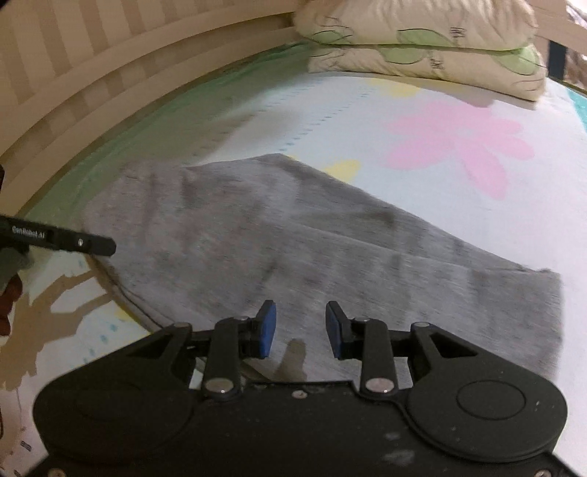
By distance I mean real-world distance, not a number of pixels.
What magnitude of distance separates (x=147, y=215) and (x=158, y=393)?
349 millimetres

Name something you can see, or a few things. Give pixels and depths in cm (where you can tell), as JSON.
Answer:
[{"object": "striped headboard", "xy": [92, 62]}, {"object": "bed sheet", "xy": [422, 121], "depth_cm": 37.7}]

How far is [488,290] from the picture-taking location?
18.8 cm

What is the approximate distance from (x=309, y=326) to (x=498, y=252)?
18.7cm

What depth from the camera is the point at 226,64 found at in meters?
0.741

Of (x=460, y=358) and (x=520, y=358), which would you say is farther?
(x=520, y=358)

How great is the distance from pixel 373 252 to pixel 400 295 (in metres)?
0.047

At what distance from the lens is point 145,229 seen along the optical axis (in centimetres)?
32.1

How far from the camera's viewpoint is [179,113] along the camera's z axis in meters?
0.623

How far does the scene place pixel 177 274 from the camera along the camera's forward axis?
26.7 centimetres

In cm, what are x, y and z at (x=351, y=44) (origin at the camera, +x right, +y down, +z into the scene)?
(13.4, -50.5, 54.5)

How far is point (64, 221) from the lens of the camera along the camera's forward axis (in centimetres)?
41.0

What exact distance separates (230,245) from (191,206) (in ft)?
0.317

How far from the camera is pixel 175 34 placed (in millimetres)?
543

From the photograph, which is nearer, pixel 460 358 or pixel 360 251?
pixel 460 358

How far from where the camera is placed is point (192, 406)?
4.7 centimetres

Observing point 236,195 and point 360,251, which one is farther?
point 236,195

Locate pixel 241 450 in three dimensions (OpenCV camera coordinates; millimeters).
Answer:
(-10, 37, 38)
